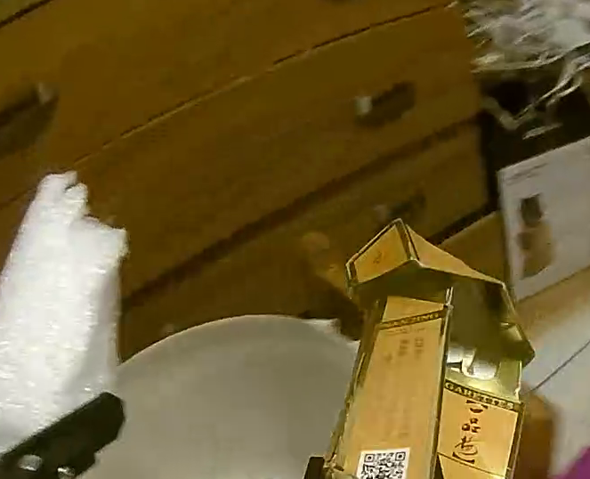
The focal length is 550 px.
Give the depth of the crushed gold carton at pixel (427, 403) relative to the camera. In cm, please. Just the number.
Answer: 12.2
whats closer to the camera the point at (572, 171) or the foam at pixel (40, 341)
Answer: foam at pixel (40, 341)
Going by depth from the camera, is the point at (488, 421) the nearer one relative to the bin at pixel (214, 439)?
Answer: yes
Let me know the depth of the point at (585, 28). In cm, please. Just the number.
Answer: 102.6
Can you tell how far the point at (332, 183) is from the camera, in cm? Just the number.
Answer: 80.0
